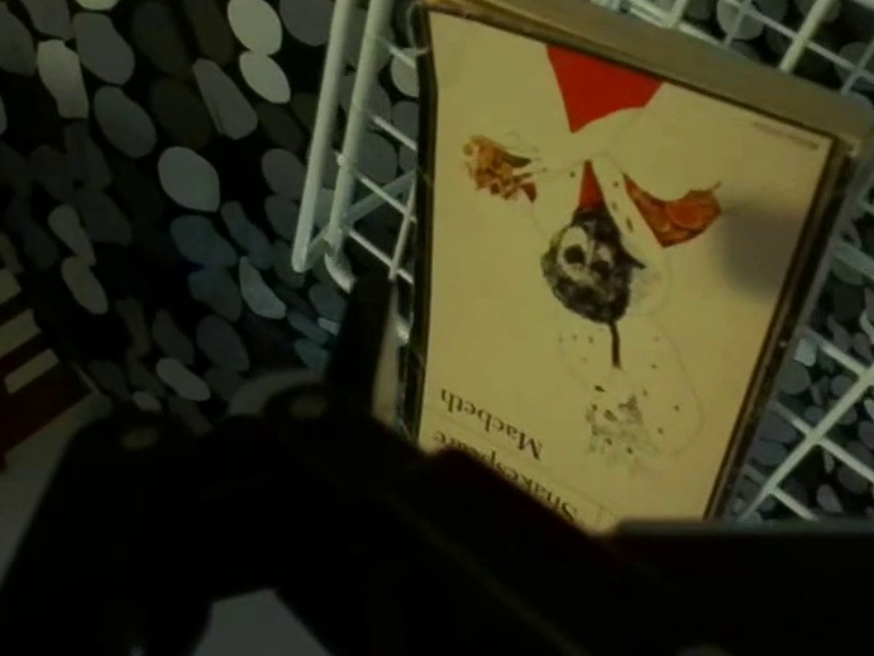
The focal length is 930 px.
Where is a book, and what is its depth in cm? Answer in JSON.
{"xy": [641, 167], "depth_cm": 21.0}
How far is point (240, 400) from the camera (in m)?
1.147
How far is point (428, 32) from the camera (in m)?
0.224
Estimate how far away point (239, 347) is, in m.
1.110
